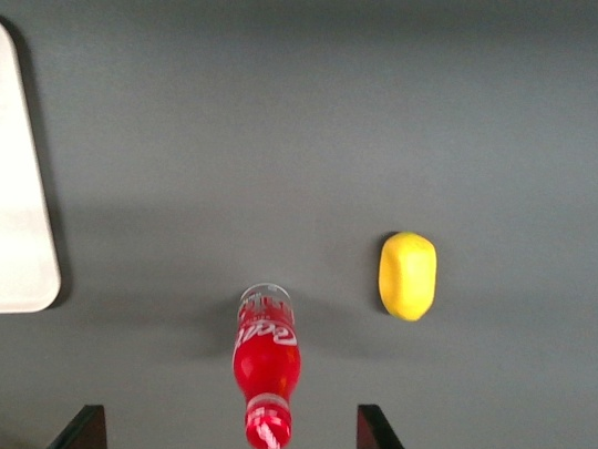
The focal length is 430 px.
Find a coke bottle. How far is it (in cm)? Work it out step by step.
Location: (267, 367)
Opposite edges: (233, 368), (300, 368)
Apparent size = 300 - 233 = 67 px
True size ≈ 4.8 cm
Depth = focal length · true size / apparent size = 430 · 4.8 / 67 = 30.8 cm
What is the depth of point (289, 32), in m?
0.344
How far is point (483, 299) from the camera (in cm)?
41.6
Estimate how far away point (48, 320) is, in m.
0.430
